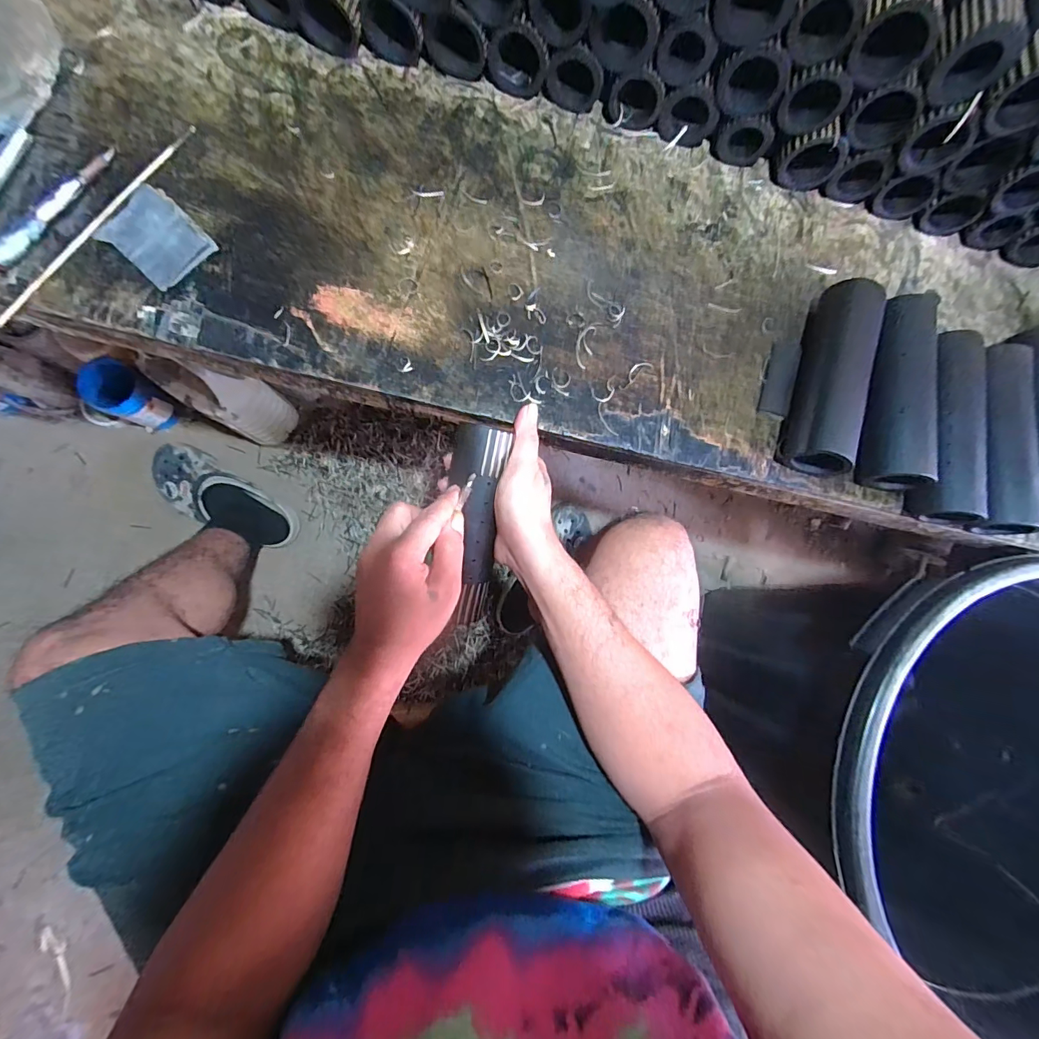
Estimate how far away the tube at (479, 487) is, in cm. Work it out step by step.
Endpoints: (487, 425), (457, 622)
Real size ~ 18.1 cm
Size in the image = sqrt((487 - 457)**2 + (622 - 425)**2) = 199 px
Focal length ~ 440 px
Distance = focal length * real size / size in the image = 440 * 18.1 / 199 = 40.0 cm
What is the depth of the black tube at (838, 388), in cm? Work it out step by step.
Endpoints: (851, 279), (812, 475)
Real size ~ 19.0 cm
Size in the image = sqrt((851 - 812)**2 + (475 - 279)**2) = 200 px
Distance = focal length * real size / size in the image = 440 * 19.0 / 200 = 41.8 cm
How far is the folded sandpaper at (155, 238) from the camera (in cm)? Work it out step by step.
Endpoints: (122, 207), (190, 273)
Real size ~ 7.9 cm
Size in the image = sqrt((190 - 122)**2 + (273 - 207)**2) = 95 px
Distance = focal length * real size / size in the image = 440 * 7.9 / 95 = 36.6 cm
